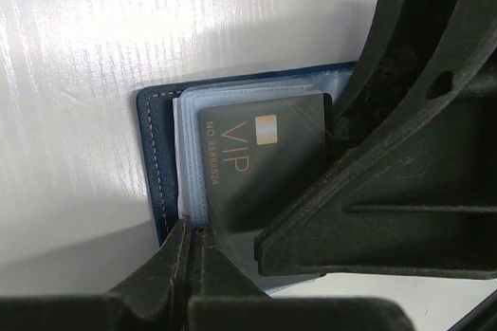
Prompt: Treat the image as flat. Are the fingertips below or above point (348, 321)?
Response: above

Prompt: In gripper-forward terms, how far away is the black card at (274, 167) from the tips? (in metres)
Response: 0.016 m

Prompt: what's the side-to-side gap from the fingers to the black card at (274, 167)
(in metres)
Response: 0.029 m right

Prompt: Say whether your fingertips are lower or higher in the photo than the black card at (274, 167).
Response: lower

